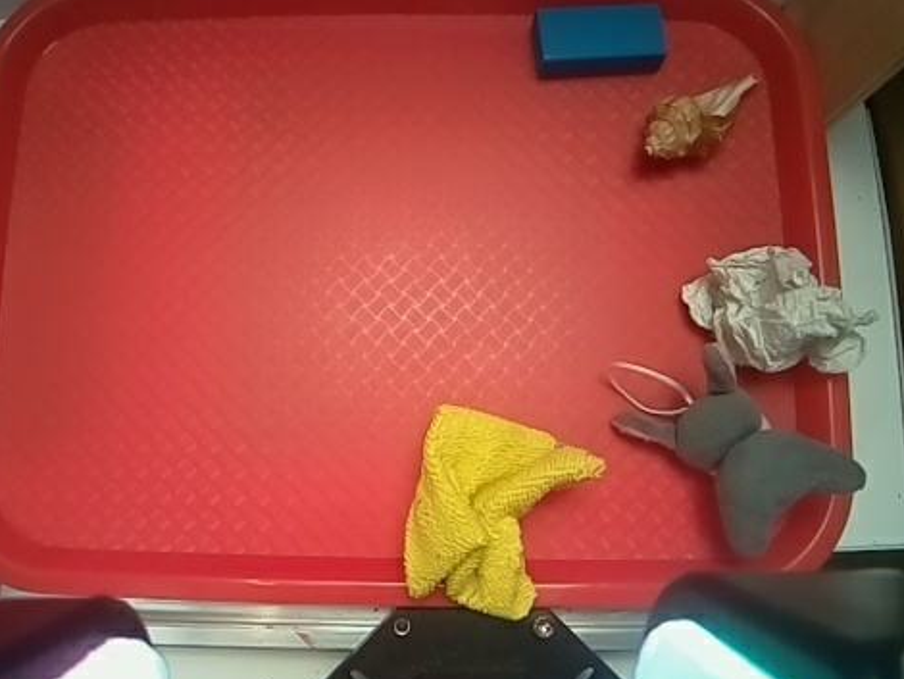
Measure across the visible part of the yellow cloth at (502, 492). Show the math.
Actual span: about 7.6 cm
Opposite edges: (468, 606), (522, 427)
Apparent span = sqrt((522 - 468)^2 + (606 - 427)^2) = 187 px
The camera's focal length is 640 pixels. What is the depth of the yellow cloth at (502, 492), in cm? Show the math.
Depth = focal length * actual span / apparent span = 640 * 7.6 / 187 = 26.0 cm
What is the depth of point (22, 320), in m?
0.290
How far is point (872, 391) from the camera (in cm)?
28.3
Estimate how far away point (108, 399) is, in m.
0.286
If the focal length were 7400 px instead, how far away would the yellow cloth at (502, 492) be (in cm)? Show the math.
Depth = focal length * actual span / apparent span = 7400 * 7.6 / 187 = 300.7 cm
